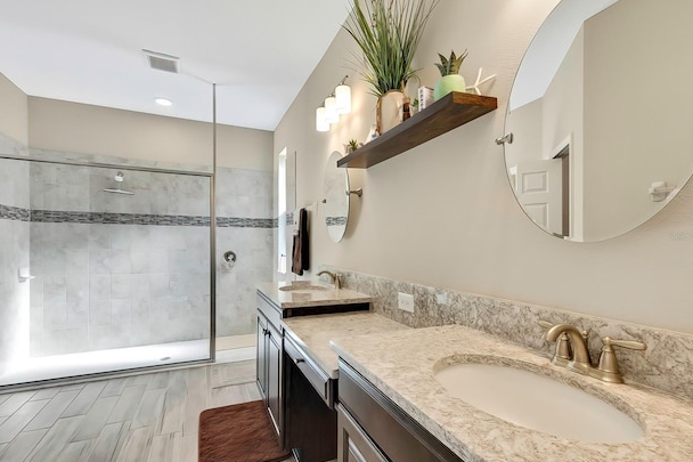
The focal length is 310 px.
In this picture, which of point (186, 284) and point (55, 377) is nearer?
point (55, 377)

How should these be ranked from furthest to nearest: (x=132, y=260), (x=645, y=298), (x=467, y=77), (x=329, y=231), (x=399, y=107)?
1. (x=132, y=260)
2. (x=329, y=231)
3. (x=399, y=107)
4. (x=467, y=77)
5. (x=645, y=298)

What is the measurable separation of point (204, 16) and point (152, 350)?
124 inches

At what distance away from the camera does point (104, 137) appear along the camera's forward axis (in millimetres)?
3460

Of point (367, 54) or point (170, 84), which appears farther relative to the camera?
point (170, 84)

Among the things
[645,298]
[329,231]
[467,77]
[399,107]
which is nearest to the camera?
[645,298]

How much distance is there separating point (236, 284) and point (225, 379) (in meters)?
1.38

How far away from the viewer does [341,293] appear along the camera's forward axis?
1.89 metres

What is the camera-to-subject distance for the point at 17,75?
9.22 ft

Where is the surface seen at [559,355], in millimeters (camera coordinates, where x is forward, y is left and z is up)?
(759, -514, -301)

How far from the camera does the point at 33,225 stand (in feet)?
10.3

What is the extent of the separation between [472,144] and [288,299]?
1.16 meters

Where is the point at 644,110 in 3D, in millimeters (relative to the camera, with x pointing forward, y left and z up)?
(691, -646, 262)

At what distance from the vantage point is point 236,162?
404 cm

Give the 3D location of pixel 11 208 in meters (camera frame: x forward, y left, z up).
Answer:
(2.89, 3.11, 0.21)

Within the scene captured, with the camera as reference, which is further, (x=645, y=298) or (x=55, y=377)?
(x=55, y=377)

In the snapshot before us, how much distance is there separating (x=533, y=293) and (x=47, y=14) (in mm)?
3196

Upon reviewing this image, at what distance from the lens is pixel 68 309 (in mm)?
3192

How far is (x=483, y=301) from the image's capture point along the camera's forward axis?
1.06 m

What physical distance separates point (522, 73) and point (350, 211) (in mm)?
1284

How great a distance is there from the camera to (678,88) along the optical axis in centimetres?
64

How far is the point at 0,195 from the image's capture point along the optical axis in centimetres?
276

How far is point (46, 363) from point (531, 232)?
412 centimetres
